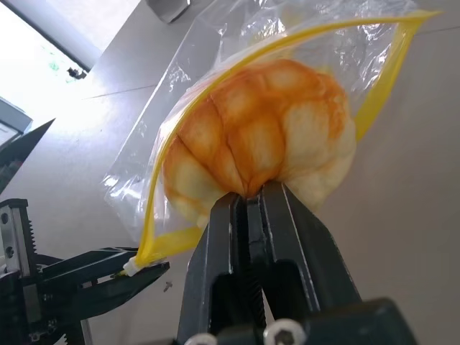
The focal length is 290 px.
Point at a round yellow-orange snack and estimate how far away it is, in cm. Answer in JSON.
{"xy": [275, 121], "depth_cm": 8.5}
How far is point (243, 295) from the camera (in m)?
0.06
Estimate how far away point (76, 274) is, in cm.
16.6
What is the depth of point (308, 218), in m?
0.07
